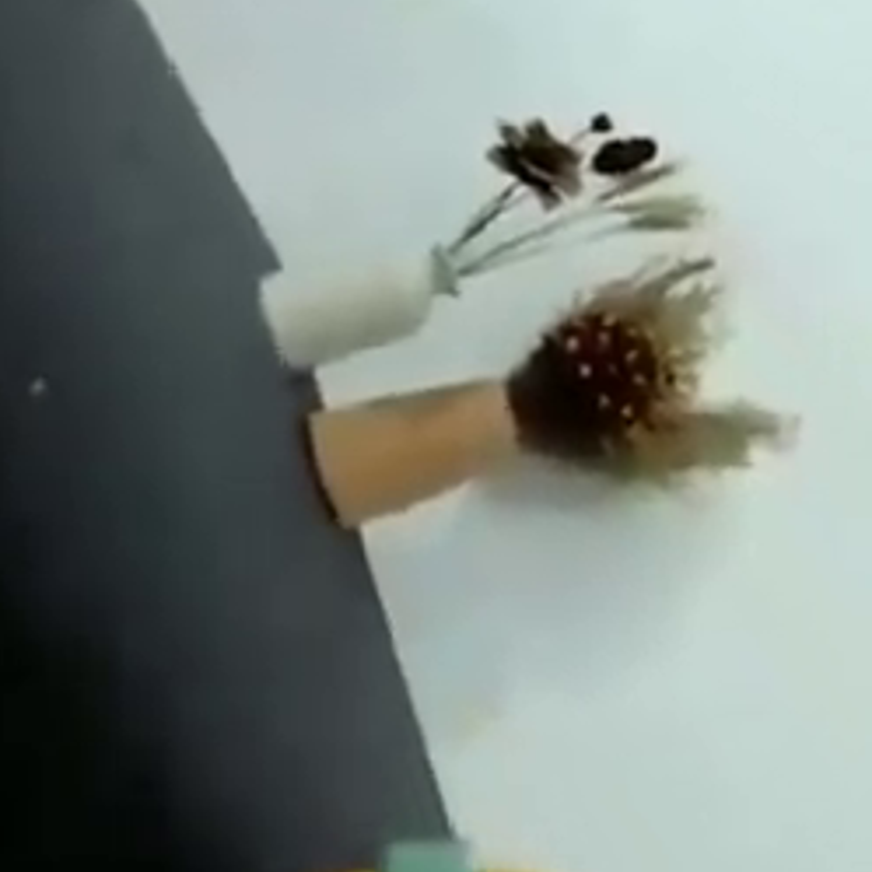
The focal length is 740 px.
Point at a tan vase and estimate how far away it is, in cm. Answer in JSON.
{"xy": [400, 450], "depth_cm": 48.8}
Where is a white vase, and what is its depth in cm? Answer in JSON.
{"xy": [320, 309], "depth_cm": 48.4}
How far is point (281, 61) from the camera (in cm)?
71.4
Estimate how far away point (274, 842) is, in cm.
20.0
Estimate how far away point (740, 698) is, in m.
0.587
